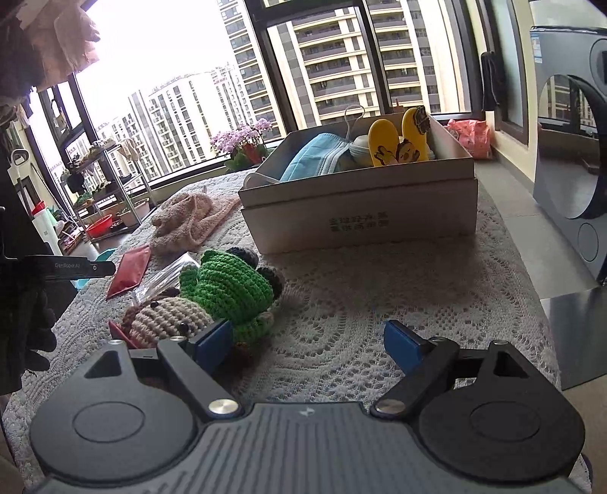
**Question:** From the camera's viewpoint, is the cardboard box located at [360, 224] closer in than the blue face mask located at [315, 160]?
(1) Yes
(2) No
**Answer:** (1)

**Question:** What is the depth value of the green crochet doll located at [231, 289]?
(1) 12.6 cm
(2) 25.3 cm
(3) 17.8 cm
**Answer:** (3)

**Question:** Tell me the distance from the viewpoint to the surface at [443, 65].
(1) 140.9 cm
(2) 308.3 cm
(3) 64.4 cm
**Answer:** (1)

